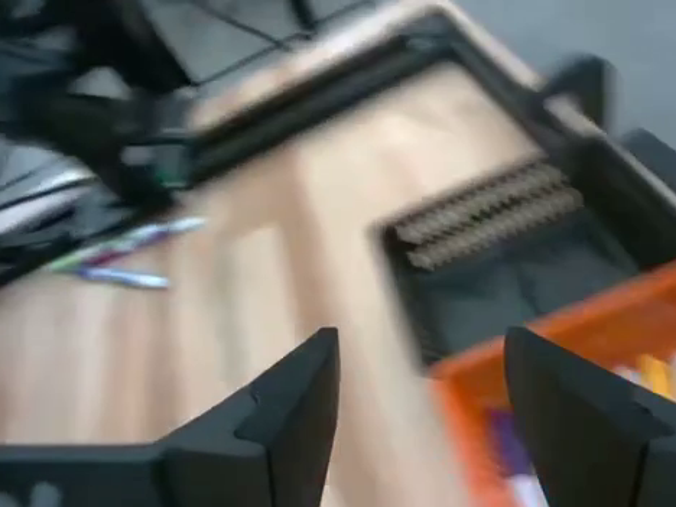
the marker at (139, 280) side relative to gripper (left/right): left
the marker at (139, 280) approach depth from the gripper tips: 30.0cm
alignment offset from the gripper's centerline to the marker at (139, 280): left by 22.9cm, then down by 11.1cm
